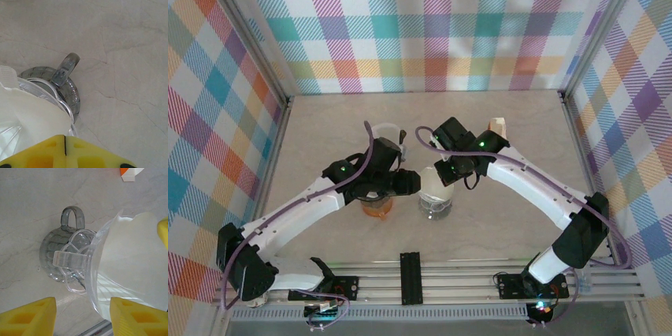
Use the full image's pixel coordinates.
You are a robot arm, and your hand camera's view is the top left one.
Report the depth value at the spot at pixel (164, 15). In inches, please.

11.4 in

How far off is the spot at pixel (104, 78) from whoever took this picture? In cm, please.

28.5 cm

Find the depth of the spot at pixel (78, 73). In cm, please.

28.0 cm

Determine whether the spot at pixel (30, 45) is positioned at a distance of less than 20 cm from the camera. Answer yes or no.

no

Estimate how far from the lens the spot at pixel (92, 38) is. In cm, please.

28.0 cm

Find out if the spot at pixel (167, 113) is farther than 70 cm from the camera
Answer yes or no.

no

